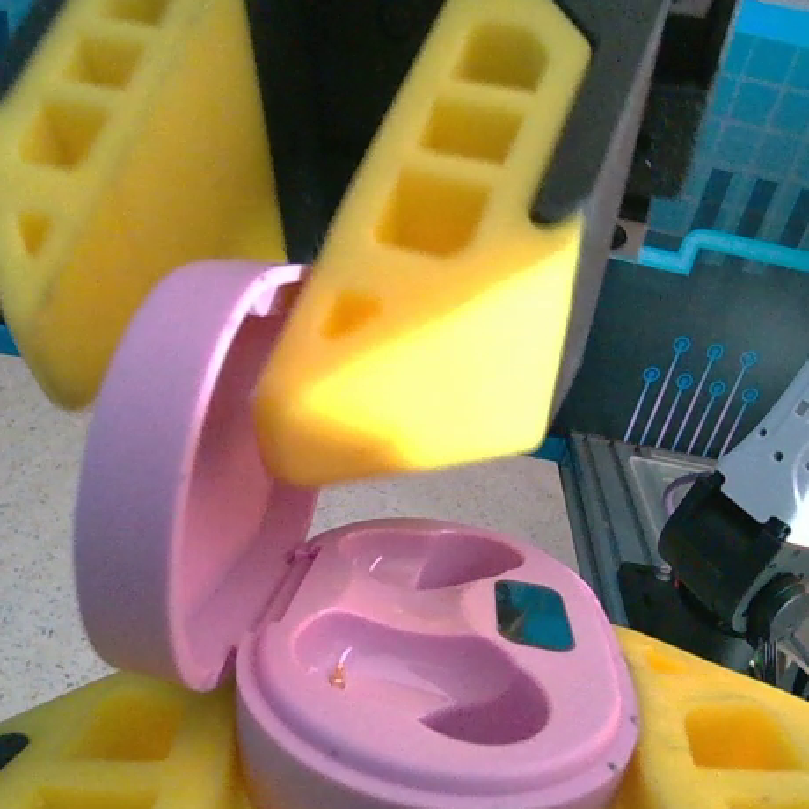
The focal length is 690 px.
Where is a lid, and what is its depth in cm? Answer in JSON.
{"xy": [169, 445], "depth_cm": 4.6}
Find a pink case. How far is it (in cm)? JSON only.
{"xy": [400, 720], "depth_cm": 5.4}
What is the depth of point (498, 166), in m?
0.071
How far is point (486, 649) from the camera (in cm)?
6.6
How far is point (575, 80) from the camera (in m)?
0.074
